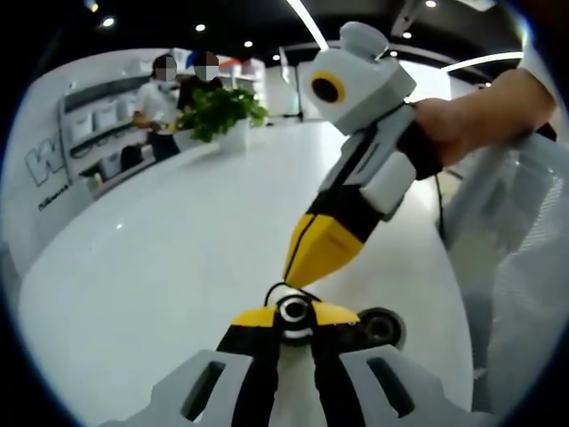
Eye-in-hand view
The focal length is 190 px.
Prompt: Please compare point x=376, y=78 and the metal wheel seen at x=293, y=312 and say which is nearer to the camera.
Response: point x=376, y=78

